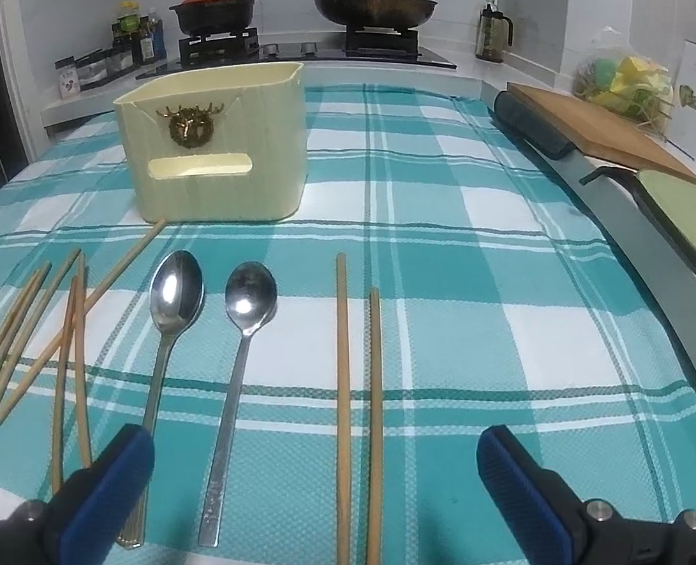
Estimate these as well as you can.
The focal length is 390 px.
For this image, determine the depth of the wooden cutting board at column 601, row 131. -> 40.8 centimetres
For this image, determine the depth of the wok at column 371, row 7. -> 75.6 centimetres
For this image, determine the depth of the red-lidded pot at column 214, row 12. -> 78.8 centimetres
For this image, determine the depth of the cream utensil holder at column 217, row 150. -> 29.6 centimetres
